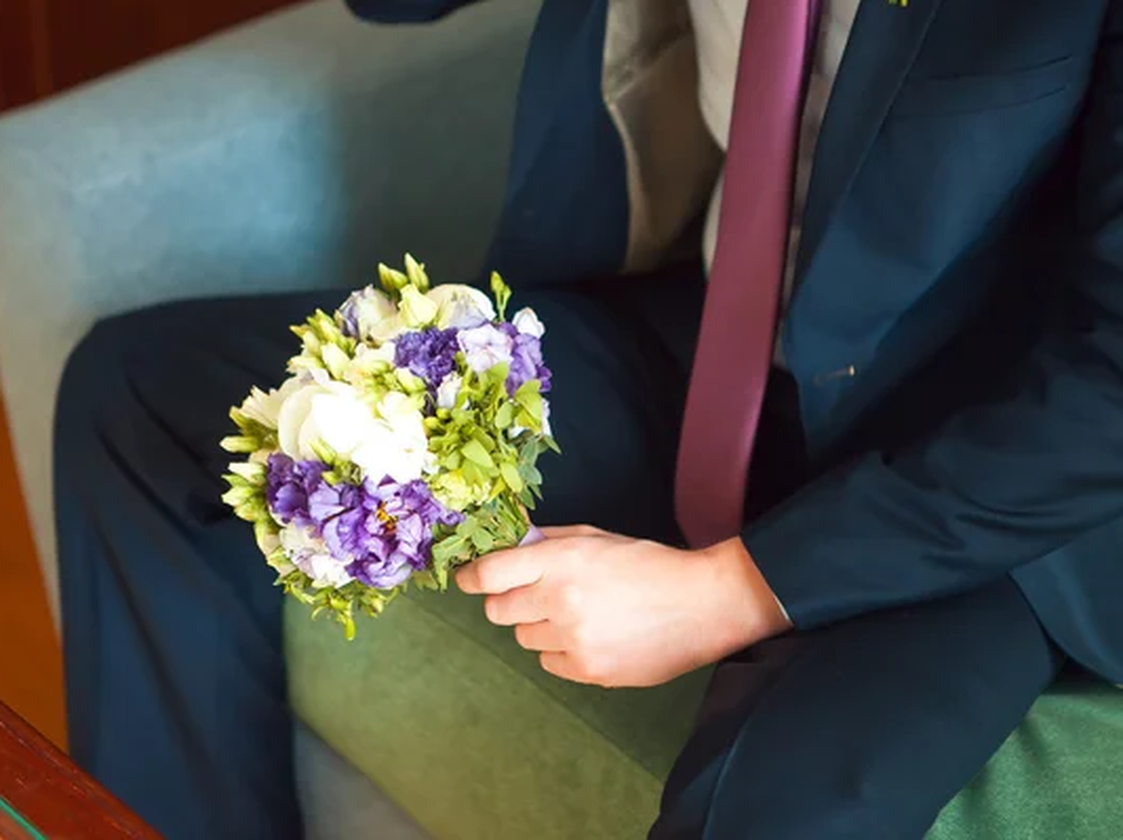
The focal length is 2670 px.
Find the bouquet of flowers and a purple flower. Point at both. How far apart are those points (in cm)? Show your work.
Bouquet of flowers: at (392, 443), depth ≈ 133.0 cm
Purple flower: at (380, 527), depth ≈ 135.2 cm
Difference across the image ≈ 4.3 cm
Depth difference = 135.2 − 133.0 = 2.2 cm
Distance = √(difference across the image² + depth difference²) = √(4.3² + 2.2²) = 4.8 cm
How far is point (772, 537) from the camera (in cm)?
151.9
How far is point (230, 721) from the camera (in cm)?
177.3
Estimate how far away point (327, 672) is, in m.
1.768
